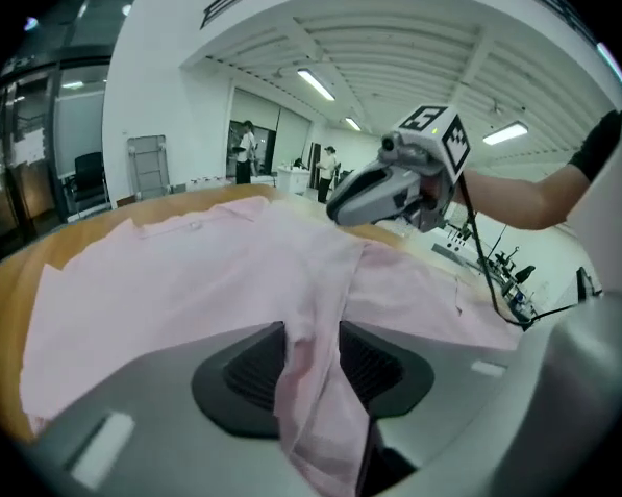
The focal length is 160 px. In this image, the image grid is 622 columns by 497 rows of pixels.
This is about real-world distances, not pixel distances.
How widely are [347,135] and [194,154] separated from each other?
209.66 inches

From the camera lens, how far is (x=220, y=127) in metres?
2.509

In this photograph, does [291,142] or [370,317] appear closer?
[370,317]

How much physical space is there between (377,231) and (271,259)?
347 mm

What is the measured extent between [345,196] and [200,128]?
12.106ft

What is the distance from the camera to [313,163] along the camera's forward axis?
222.23 inches

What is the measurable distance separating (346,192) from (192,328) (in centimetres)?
22.7

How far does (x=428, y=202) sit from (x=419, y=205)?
0.013 metres

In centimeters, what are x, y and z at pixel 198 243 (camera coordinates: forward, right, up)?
(22.6, -18.5, 0.8)

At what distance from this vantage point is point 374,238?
406mm

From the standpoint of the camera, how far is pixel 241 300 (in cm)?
16.3

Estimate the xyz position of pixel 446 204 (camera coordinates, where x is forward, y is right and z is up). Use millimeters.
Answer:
(159, 171, 55)

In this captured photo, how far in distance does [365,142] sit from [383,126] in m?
1.144

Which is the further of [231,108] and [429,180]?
[231,108]

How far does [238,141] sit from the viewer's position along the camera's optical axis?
3.132 m

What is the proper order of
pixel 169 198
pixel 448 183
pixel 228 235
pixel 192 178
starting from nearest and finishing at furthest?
pixel 448 183, pixel 228 235, pixel 169 198, pixel 192 178

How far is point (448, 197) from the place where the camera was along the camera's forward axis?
0.152 metres

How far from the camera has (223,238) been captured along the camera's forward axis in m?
0.253

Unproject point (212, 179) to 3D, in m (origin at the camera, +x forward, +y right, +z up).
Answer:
(2.841, -2.091, 1.458)

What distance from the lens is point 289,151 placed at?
4795mm

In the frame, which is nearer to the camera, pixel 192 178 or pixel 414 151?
pixel 414 151

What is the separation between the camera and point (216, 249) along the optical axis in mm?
224

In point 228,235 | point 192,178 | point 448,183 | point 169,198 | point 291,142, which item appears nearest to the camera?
point 448,183
